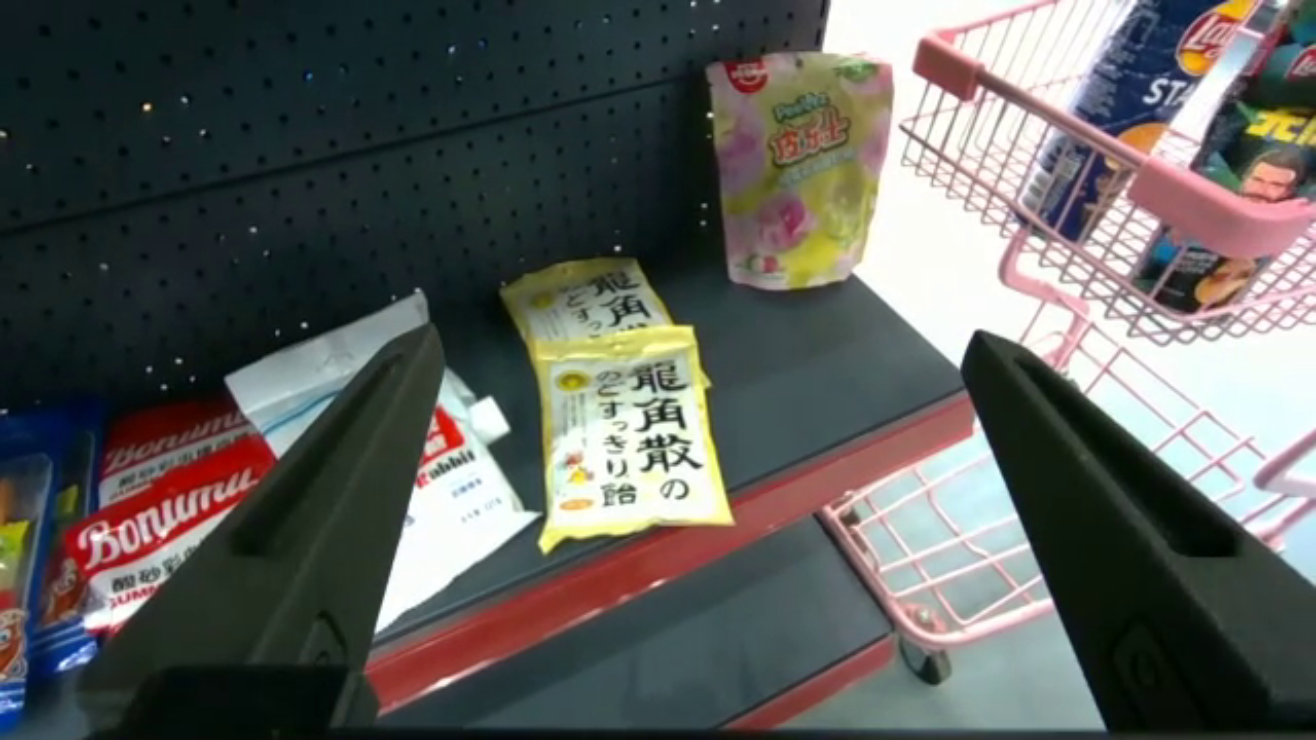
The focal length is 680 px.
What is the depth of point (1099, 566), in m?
0.088
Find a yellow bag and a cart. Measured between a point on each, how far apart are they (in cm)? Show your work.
Yellow bag: pixel (632, 473), depth ≈ 47.2 cm
Cart: pixel (926, 527), depth ≈ 104.5 cm
Difference in the image plane ≈ 46.5 cm
Depth difference = 104.5 - 47.2 = 57.3 cm
Distance = √(difference in the image plane² + depth difference²) = √(46.5² + 57.3²) = 73.8 cm
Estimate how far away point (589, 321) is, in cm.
58.3
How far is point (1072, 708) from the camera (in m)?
0.883
